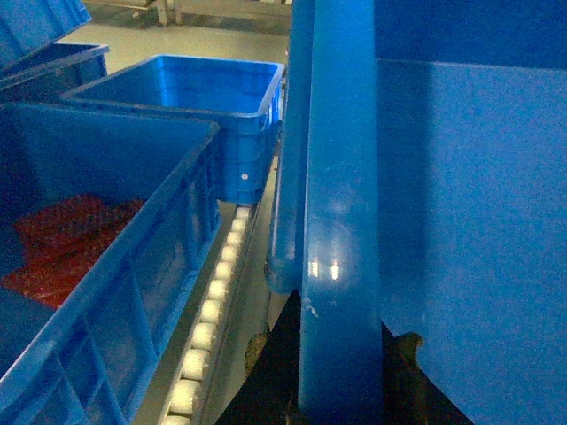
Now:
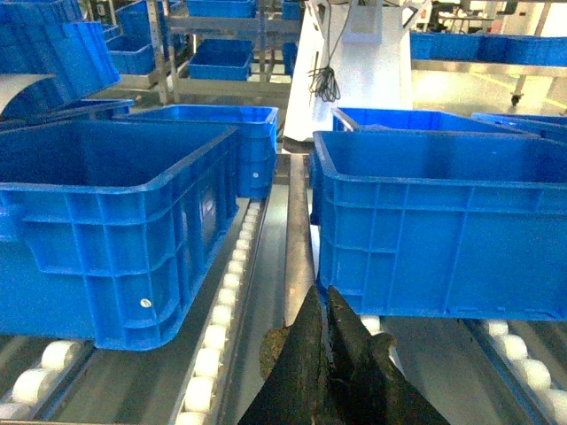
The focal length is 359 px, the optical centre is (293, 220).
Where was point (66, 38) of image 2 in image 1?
out of view
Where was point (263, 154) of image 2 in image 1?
[254, 153]
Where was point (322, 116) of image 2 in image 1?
hidden
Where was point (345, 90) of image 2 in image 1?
hidden
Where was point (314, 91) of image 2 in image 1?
hidden
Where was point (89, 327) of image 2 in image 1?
out of view
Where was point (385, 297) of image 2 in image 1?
out of view
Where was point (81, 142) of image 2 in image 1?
[24, 135]
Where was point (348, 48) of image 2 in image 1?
out of view
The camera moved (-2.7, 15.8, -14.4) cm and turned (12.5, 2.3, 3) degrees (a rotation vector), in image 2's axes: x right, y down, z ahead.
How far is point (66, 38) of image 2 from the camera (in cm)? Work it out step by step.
In image 1: out of view, so can't triangulate
Estimated depth: about 81.2 cm
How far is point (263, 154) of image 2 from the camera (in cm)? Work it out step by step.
In image 1: (254, 153)
Lens distortion: small
With the camera's turn undone = (254, 153) rotated by (-12.5, -2.3, -3) degrees = (239, 234)
Disparity in y = 234 - 154 = 80 px
Pixels from centre = 234 - 220 = 14 px
Depth = (focal length * move down - pixels from centre * move ahead) / disparity = (359 * 15.8 - 14 * (-14.4)) / 80 = (5672.2 - (-201.6)) / 80 = 5873.8 / 80 = 73.4 cm
